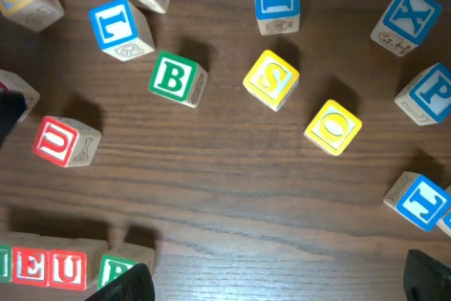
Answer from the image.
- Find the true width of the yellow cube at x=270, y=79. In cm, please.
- 3.1cm
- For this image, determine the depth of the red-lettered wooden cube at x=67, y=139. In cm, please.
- 22.9cm
